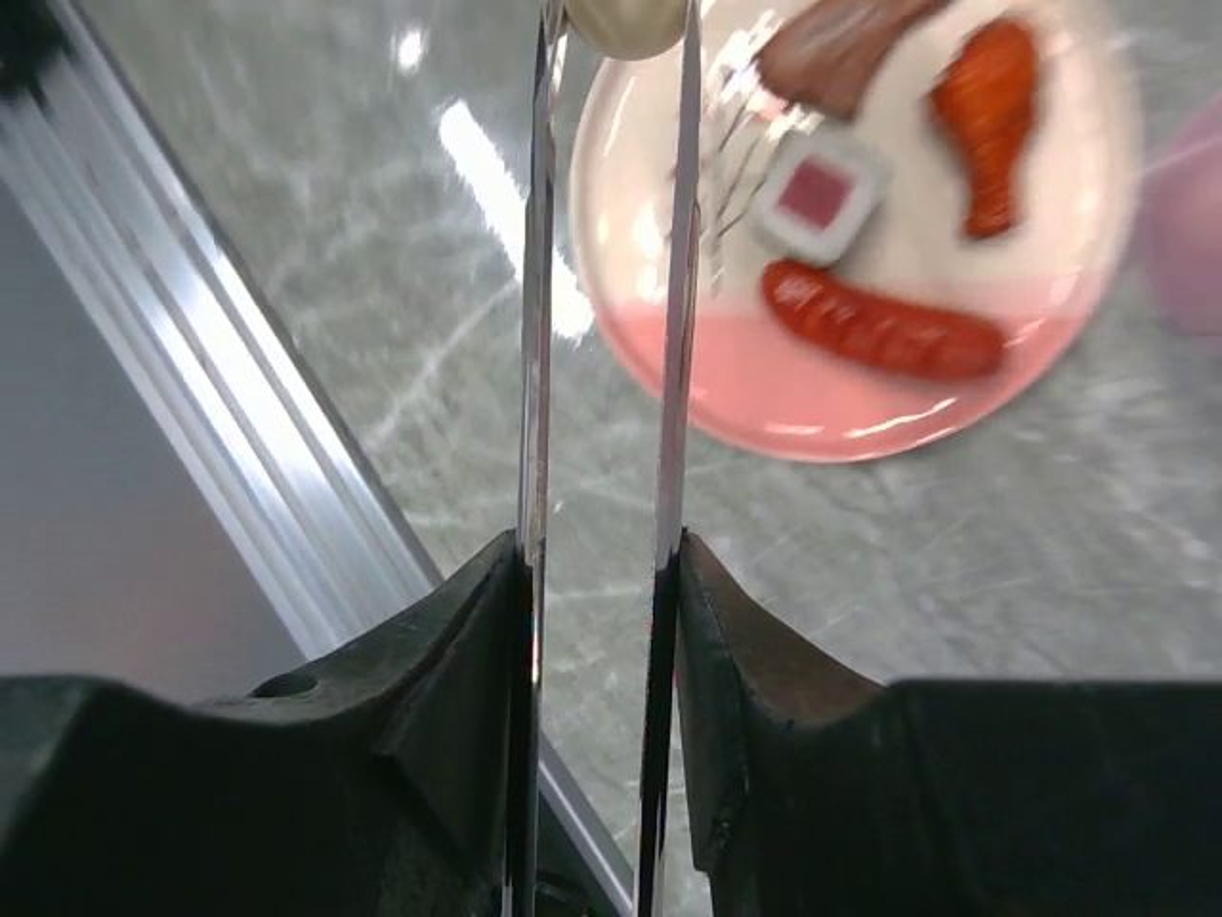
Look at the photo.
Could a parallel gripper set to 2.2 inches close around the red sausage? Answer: Yes.
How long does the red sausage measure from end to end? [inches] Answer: Around 3.6 inches.
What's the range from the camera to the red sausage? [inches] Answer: Around 10.8 inches.
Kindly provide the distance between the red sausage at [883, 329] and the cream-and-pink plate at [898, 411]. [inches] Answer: Around 1.6 inches.
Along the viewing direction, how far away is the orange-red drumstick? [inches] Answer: Around 10.1 inches.
